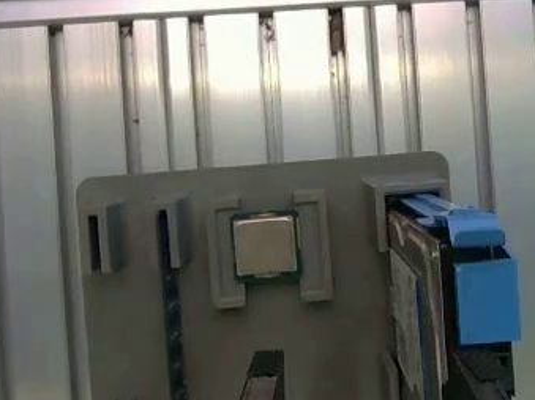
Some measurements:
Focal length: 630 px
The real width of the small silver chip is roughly 34 millimetres.
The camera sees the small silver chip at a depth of 336 millimetres.
